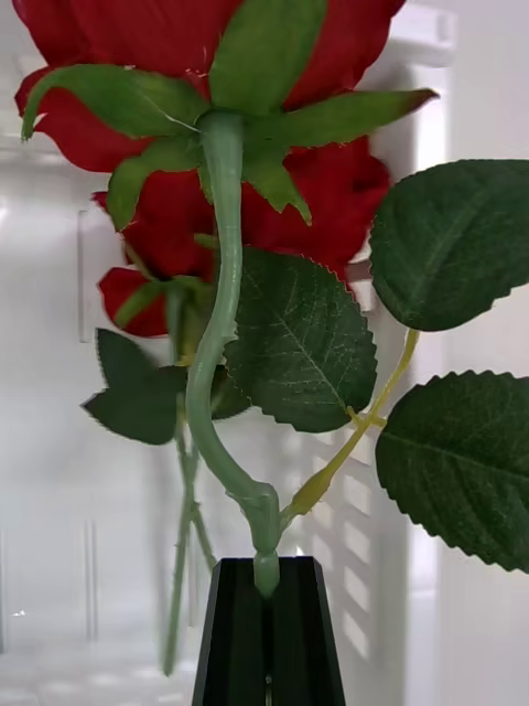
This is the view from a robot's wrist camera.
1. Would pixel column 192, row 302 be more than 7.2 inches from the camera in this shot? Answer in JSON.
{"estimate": true}
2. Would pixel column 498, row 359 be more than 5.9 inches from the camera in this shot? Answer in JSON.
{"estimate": true}
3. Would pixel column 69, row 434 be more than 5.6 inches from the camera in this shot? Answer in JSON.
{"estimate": true}
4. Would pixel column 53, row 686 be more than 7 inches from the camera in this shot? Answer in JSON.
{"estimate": true}
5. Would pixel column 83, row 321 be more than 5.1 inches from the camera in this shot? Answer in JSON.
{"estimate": true}
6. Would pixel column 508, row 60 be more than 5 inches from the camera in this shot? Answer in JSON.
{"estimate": true}
